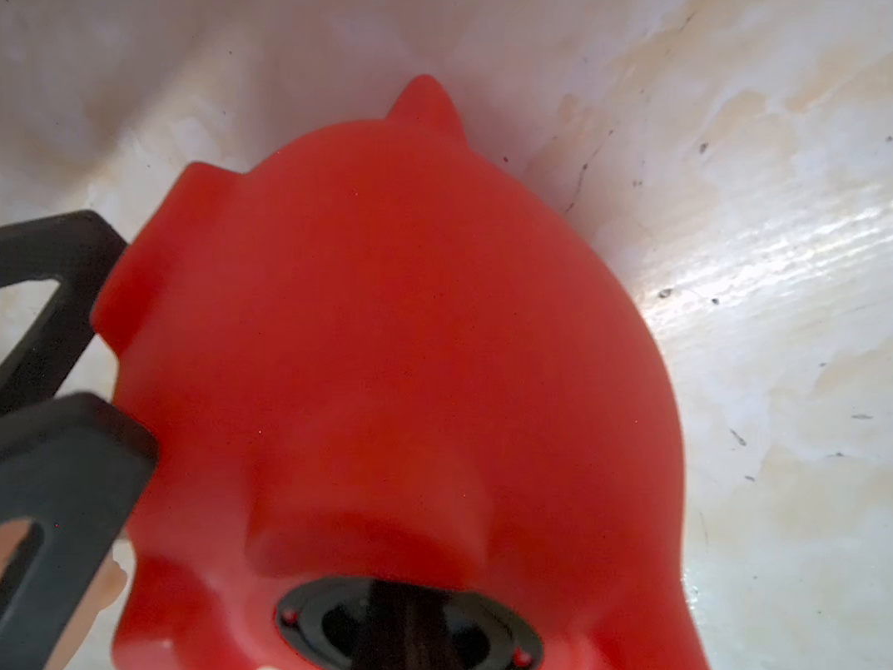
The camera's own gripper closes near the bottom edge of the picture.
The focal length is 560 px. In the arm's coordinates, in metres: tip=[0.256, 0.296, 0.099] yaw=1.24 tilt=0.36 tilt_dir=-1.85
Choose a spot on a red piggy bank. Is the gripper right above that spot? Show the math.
Red piggy bank: at (394, 383)
Spot straight below the gripper: (512, 342)
Gap right in the picture: about -0.001 m
Gap up in the picture: about 0.047 m (as if seen from straight overhead; perspective puts the point's pixel below the landing spot)
Picture right, in the arm's axes = (cos(yaw), sin(yaw)) = (cos(1.24), sin(1.24)) = (0.325, 0.946)
Picture up, in the arm's axes = (-sin(yaw), cos(yaw)) = (-0.946, 0.325)
Move = gap right * picture right + gap up * picture up = -0.001 * (0.325, 0.946) + 0.047 * (-0.946, 0.325) = (-0.045, 0.014) m
Target = tip + move = (0.256, 0.296) + (-0.045, 0.014) = (0.211, 0.310) m
Length of the move = sqrt((-0.045)^2 + 0.014^2) = 0.047 m
Lined up (within 0.02 m)? 0.047 >= 0.02, so no
